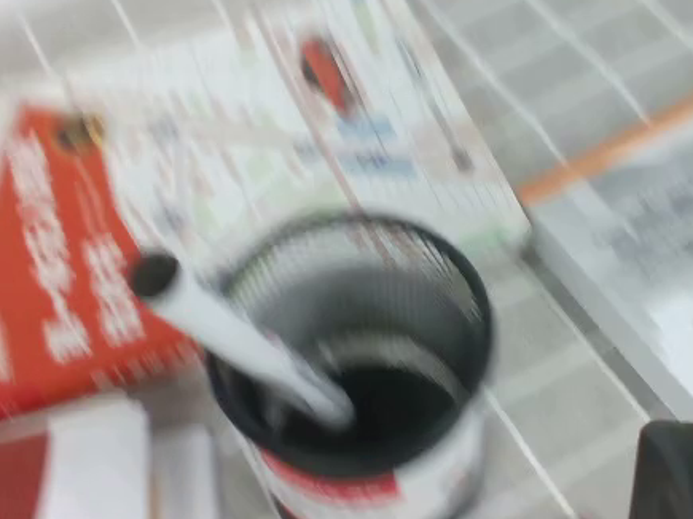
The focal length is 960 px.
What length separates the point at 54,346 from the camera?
1.348 feet

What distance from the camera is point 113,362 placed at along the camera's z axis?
404 millimetres

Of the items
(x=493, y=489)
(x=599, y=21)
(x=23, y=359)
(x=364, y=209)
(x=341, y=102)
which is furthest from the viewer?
(x=599, y=21)

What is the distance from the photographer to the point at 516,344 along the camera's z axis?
16.03 inches

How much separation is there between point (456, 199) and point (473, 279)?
0.420 feet

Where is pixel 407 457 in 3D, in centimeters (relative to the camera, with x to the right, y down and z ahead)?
(1.8, 6.0, 28.7)

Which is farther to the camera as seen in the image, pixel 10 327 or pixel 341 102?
pixel 341 102

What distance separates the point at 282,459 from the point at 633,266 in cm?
18.8

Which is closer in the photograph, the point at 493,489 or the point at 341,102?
the point at 493,489

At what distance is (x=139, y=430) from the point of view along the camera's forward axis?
382 mm

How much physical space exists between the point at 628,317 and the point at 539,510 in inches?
3.43

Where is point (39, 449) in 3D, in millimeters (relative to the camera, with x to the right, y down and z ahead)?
(-121, 75, 383)

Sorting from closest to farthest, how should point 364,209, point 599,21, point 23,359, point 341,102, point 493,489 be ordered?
point 493,489, point 23,359, point 364,209, point 341,102, point 599,21

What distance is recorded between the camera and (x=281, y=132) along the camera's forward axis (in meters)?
0.470

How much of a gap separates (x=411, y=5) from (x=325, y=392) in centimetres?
28.0

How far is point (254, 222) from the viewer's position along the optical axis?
440 millimetres

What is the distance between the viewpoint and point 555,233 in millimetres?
416

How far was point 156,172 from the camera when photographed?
1.518 feet

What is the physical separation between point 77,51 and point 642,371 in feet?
1.132

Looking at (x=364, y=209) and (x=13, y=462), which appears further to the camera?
(x=364, y=209)

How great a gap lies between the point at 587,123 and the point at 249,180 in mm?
168

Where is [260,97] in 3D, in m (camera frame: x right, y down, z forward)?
(-0.043, -0.080, 0.485)

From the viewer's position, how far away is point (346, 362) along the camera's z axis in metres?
0.373
